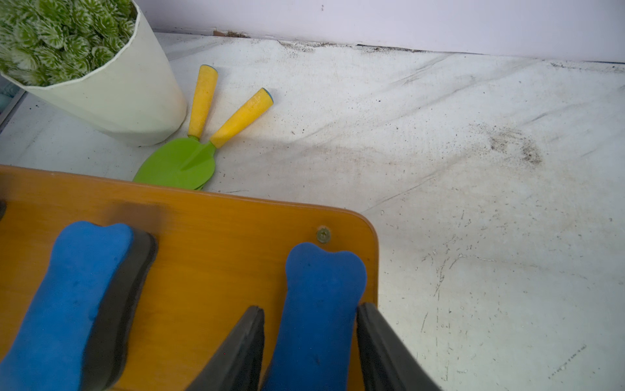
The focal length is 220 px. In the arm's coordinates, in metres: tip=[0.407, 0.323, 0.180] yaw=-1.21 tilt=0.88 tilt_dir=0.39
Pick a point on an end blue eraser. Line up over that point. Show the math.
End blue eraser: pixel (321, 281)
Going straight down, the gripper lands at: (310, 316)
Gap right in the picture ≈ 0.005 m
Gap up in the picture ≈ 0.013 m
Picture right, in the arm's axes = (cos(yaw), sin(yaw)) = (cos(-1.21), sin(-1.21)) = (0.353, -0.936)
Picture up, in the arm's axes = (-sin(yaw), cos(yaw)) = (0.936, 0.353)
Move = gap right · picture right + gap up · picture up = 0.005 · (0.353, -0.936) + 0.013 · (0.936, 0.353) = (0.014, 0.000) m
Target = tip + move = (0.407, 0.323) + (0.014, 0.000) = (0.421, 0.323) m
Distance to move = √(0.014² + 0.000²) = 0.014 m
Lined up already (within 0.02 m)? 0.014 < 0.02, so yes
